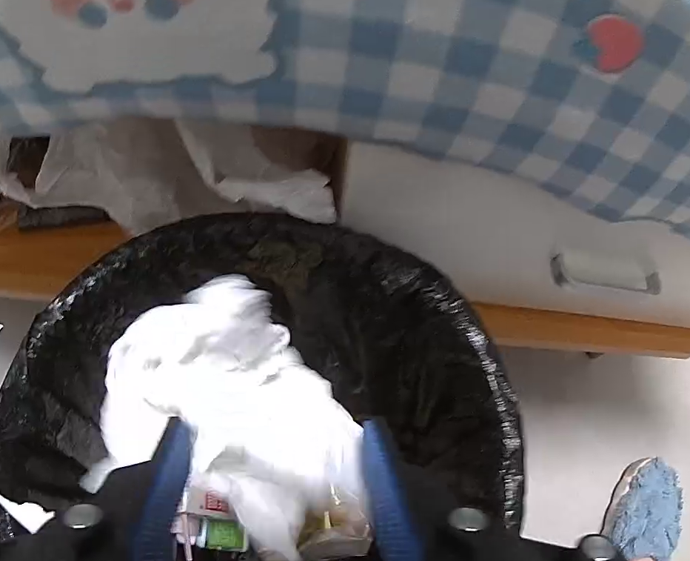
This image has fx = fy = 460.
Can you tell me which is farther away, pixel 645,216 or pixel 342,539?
Comparing pixel 645,216 with pixel 342,539, the object at greater depth is pixel 342,539.
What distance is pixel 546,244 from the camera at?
By my estimate, pixel 546,244 is 27.8 centimeters from the camera.
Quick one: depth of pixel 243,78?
In camera coordinates, pixel 243,78 has a depth of 14.1 centimeters.
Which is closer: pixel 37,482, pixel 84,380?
Weighing pixel 37,482 against pixel 84,380 for camera distance, the nearer is pixel 37,482.
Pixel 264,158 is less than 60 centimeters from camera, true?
yes
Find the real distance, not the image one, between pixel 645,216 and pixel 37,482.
The Euclidean distance from pixel 645,216 to pixel 37,482 measures 34.3 centimeters.
